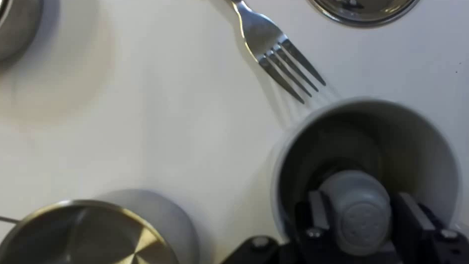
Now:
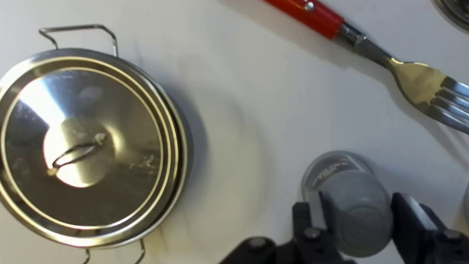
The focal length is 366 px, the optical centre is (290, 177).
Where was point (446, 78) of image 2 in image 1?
[286, 39]
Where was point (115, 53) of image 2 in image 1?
out of view
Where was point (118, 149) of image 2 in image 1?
out of view
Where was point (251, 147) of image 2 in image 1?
[98, 39]
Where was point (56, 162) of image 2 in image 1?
out of view
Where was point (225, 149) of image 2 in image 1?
[72, 32]
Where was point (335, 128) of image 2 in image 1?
[179, 48]
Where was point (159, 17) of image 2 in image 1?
out of view
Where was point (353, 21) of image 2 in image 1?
out of view
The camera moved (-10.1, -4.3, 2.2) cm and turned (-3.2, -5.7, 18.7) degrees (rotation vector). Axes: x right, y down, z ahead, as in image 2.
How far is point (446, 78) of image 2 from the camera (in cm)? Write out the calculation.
Match in image 1: (286, 39)
Lens distortion: small
Without the rotation = (286, 39) rotated by (3.2, 5.7, -18.7) degrees = (274, 19)
Parallax in x = 274 − 446 = -172 px
Pixels from centre = 274 − 290 = -16 px
Depth = (focal length × move right − pixels from centre × move ahead) ÷ parallax = (366 × (-10.1) − (-16) × 2.2) ÷ (-172) = (-3696.6 − (-35.2)) ÷ (-172) = -3661.4 ÷ (-172) = 21.3 cm
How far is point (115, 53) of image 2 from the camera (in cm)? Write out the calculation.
Match in image 1: out of view, so can't triangulate
Depth ≈ 21.3 cm
